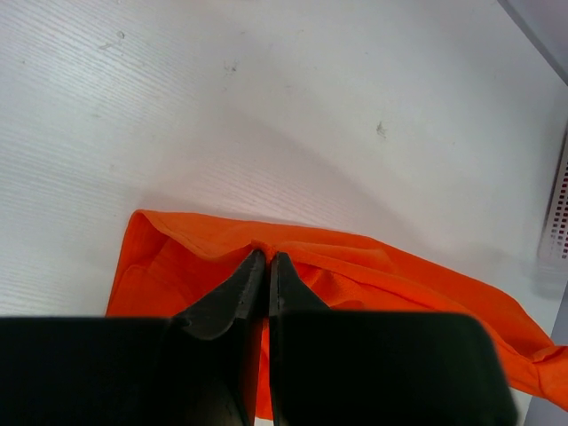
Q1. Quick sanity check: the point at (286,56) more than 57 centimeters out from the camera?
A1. No

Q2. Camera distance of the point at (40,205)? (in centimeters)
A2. 26.4

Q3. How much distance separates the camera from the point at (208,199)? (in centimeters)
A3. 32.7

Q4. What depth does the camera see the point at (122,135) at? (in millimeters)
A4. 284

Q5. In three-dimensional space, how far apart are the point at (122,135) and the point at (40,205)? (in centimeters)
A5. 8.2

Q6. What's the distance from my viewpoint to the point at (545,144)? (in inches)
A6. 23.7

